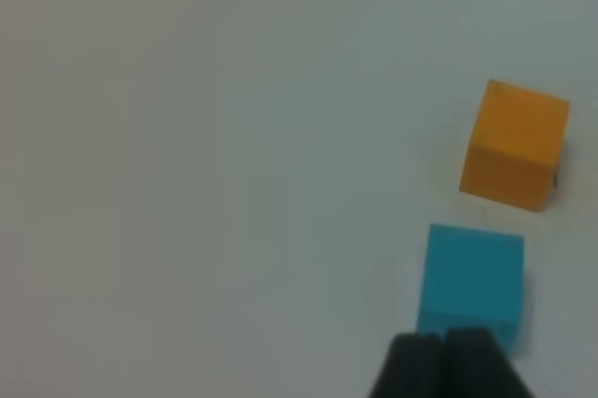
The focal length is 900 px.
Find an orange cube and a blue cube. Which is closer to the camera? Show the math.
Orange cube: at (515, 144), depth ≈ 40.0 cm
Blue cube: at (472, 281), depth ≈ 35.7 cm
Comparison: 35.7 < 40.0
Closer to the camera: blue cube
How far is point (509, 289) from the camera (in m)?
0.356
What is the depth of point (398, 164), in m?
0.435
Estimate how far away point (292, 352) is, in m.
0.372
